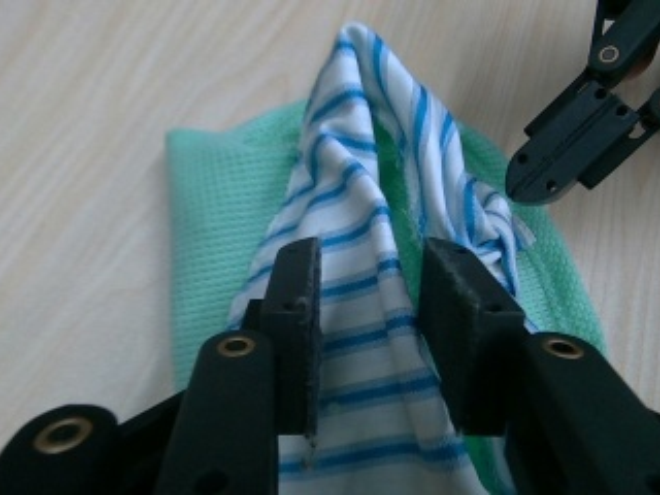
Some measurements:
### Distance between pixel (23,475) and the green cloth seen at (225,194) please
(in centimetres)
approximately 13.0 centimeters

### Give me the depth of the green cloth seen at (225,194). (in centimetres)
approximately 17.1 centimeters

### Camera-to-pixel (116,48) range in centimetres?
approximately 20.1 centimeters

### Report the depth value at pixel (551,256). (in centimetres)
approximately 18.1 centimeters

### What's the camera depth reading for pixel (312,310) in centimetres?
approximately 8.2 centimeters

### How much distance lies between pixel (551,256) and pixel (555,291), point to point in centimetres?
approximately 1.5 centimeters

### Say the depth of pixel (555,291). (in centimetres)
approximately 17.6 centimeters

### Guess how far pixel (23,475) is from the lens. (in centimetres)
approximately 4.9 centimeters

